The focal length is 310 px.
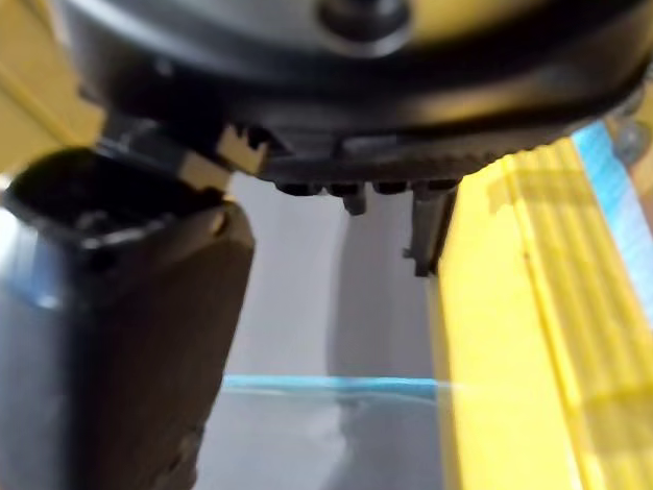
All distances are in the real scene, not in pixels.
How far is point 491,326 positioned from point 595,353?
0.216 ft

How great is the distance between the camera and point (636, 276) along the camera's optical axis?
0.157 m

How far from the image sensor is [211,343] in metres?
0.070

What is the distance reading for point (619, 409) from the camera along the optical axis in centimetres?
11.5

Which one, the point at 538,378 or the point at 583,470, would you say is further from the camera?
the point at 538,378

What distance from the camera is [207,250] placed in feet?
0.196

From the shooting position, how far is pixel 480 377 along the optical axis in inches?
8.04

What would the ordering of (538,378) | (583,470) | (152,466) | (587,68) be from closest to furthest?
(587,68)
(152,466)
(583,470)
(538,378)

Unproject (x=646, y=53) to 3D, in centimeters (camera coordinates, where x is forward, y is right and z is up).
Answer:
(4.6, 4.9, 2.9)

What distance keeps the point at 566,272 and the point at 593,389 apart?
0.050 metres

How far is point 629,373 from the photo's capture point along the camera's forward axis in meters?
0.120

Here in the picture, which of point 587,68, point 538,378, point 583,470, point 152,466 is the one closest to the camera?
point 587,68

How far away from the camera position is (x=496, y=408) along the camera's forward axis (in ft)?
0.573

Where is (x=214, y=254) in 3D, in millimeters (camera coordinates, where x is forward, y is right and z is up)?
(62, -22, -2)

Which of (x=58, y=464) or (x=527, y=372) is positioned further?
(x=527, y=372)

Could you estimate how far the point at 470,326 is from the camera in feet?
0.756

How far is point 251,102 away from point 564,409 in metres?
0.153

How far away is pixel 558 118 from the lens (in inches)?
1.96

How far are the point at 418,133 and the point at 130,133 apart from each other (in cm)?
4.9

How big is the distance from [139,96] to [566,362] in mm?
165

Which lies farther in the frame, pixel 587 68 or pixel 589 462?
pixel 589 462

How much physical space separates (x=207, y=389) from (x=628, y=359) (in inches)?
6.25

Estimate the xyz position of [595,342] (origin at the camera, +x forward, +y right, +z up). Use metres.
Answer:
(0.127, 0.112, -0.041)
